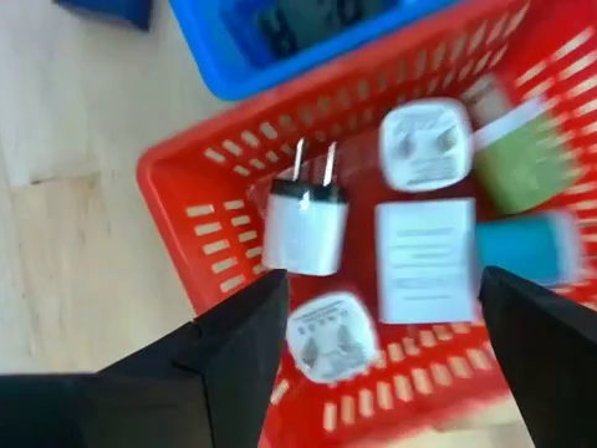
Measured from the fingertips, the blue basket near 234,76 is 8.4 centimeters away.
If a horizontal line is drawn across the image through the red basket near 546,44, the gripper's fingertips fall below it.
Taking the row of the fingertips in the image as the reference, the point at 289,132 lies above it.
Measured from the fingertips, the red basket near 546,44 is 10.5 centimeters away.
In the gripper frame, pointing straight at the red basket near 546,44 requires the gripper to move up.
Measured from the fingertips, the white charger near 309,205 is 5.4 centimeters away.
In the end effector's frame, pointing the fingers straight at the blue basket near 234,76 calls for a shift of 4.9 centimeters to the left and 5.4 centimeters up.
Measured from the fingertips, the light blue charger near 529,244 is 6.7 centimeters away.
